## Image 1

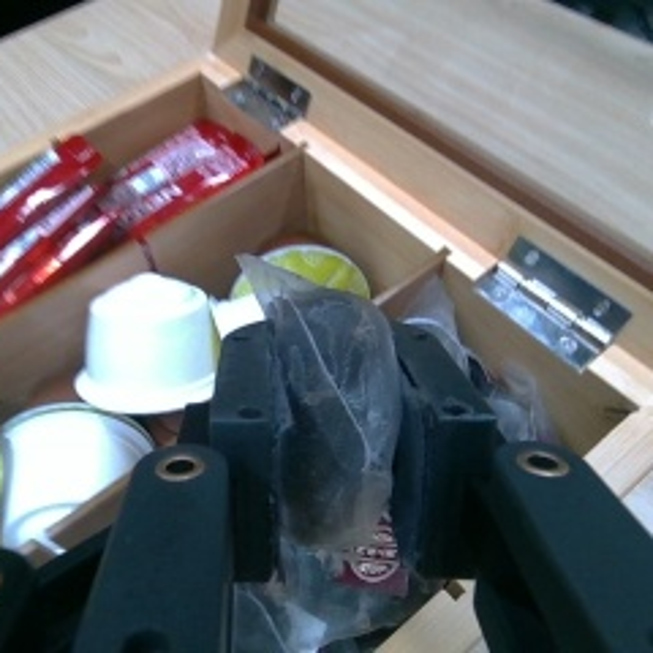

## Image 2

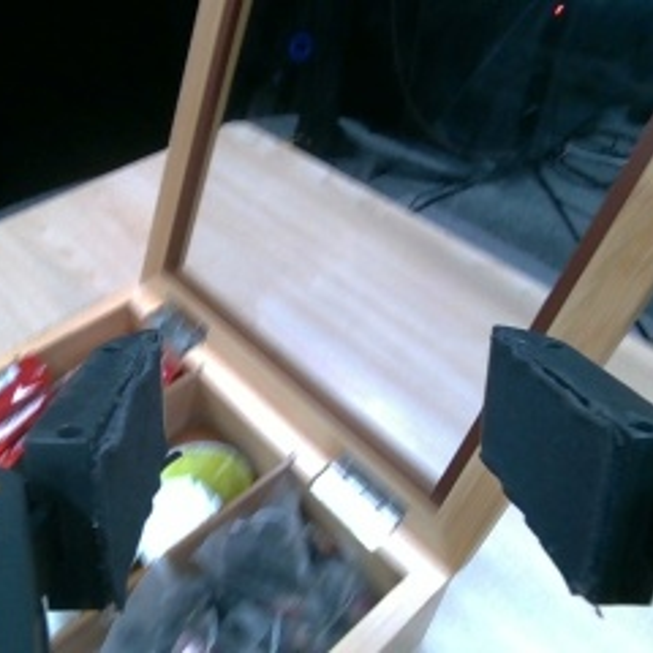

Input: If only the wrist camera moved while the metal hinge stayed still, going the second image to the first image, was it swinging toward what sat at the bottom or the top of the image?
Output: the bottom
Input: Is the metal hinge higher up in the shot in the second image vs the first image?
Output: no
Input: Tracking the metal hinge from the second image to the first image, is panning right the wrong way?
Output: no
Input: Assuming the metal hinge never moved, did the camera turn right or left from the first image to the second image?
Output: right
